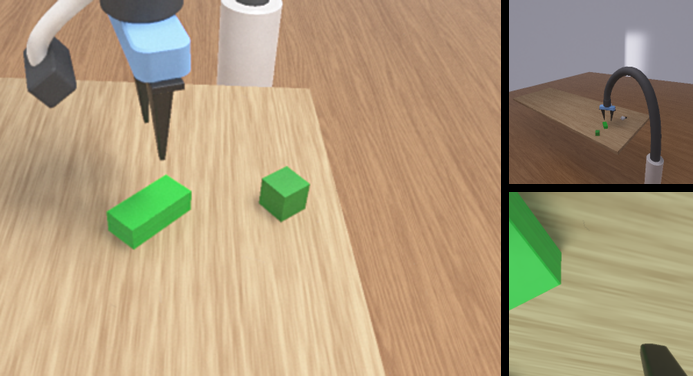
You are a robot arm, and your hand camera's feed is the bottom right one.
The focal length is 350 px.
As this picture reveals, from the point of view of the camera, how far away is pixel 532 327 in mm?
173

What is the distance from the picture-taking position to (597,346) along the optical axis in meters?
0.184

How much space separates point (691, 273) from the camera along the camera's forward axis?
6.35 inches

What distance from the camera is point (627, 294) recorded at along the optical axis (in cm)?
16.5

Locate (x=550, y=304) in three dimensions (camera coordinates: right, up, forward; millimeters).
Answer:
(-24, -10, 165)

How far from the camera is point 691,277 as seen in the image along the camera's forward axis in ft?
0.534

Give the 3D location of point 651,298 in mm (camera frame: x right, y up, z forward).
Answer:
(24, -7, 168)

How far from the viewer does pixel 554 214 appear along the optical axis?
0.455ft

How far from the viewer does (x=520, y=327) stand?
0.172 meters

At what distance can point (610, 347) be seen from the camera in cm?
18.6

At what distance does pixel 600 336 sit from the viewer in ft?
0.590
